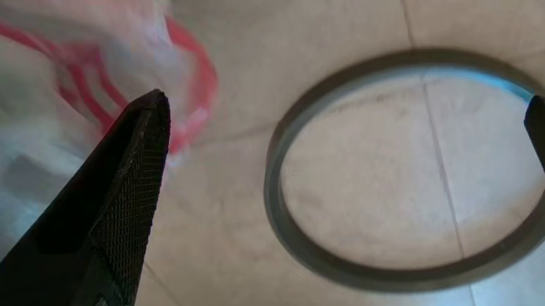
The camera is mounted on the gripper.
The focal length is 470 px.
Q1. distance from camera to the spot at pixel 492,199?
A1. Roughly 38.3 centimeters.

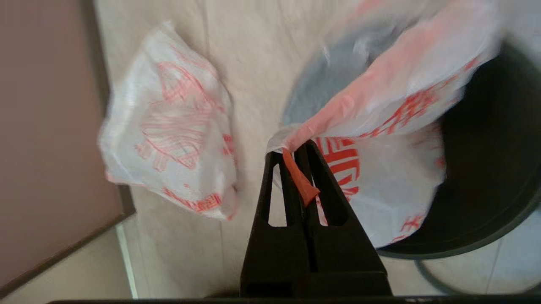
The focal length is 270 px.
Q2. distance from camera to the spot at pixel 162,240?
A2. Roughly 81.7 centimeters.

